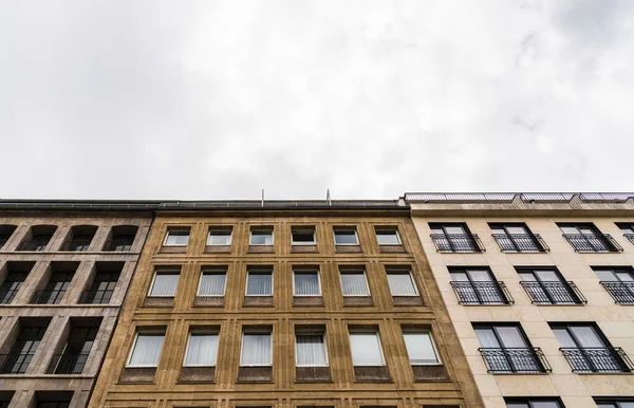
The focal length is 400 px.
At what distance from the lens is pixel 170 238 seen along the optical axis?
23.0 metres

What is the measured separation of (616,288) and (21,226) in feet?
105

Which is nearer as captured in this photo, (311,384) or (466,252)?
(311,384)

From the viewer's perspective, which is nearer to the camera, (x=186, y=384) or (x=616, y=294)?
(x=186, y=384)

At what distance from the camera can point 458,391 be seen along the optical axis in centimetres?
1552

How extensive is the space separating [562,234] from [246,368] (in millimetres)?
18632

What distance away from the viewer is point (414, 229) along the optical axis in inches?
919

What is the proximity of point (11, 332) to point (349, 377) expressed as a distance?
15.0 metres

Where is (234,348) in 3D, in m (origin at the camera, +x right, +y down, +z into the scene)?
(-3.54, 6.16, 16.92)

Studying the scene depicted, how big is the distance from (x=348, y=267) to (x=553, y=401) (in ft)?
33.9

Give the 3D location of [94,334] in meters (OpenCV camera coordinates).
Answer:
(-10.36, 6.08, 18.47)

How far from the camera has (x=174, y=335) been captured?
17375mm

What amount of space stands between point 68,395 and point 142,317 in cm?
390

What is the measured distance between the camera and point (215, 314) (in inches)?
722

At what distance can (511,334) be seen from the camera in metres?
17.6

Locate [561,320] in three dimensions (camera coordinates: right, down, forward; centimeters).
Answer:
(1102, 526, 1786)

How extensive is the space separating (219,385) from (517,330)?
514 inches

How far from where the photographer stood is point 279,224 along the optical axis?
2364 centimetres

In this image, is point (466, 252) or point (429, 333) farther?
point (466, 252)

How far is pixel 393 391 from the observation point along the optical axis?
1555 centimetres

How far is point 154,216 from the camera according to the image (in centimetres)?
2402
